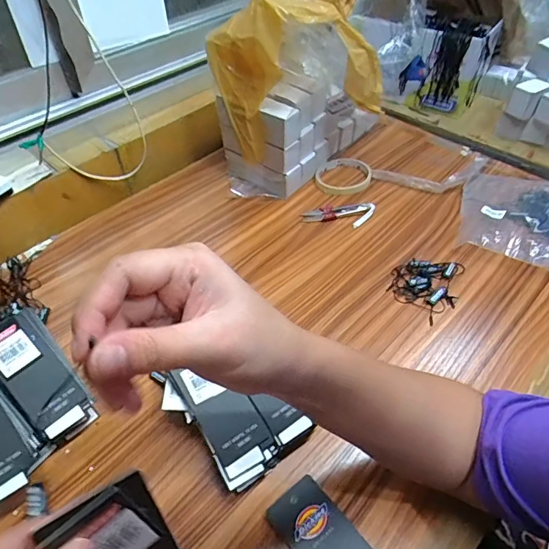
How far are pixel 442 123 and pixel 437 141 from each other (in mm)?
50

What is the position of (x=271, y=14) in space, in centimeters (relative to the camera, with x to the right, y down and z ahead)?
(-0.4, -29.1, 49.0)

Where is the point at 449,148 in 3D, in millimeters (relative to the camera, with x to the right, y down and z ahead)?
(301, -216, 751)

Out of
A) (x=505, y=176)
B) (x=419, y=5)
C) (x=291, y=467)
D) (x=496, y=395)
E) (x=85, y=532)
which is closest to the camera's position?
(x=85, y=532)

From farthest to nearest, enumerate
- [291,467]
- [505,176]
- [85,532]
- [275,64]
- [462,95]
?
[462,95], [505,176], [275,64], [291,467], [85,532]

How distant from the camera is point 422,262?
570 millimetres

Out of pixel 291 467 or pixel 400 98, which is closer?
pixel 291 467

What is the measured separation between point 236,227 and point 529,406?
0.430m

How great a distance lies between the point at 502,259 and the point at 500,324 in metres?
0.102

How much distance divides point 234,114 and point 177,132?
0.136 metres

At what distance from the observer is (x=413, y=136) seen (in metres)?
0.781

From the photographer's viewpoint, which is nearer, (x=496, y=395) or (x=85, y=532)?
(x=85, y=532)

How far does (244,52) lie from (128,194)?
0.295m

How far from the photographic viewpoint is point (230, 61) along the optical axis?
0.568 meters

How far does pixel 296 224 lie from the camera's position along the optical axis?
627 mm

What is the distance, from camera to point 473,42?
71.2 cm

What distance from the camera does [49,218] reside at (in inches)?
24.93

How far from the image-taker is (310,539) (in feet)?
1.173

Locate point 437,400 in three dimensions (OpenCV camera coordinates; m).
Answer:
(0.123, 0.095, 0.329)

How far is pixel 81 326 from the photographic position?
16.6cm

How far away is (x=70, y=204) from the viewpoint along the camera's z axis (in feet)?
2.110

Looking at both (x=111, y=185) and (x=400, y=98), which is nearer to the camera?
(x=111, y=185)

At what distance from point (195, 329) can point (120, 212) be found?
1.722ft
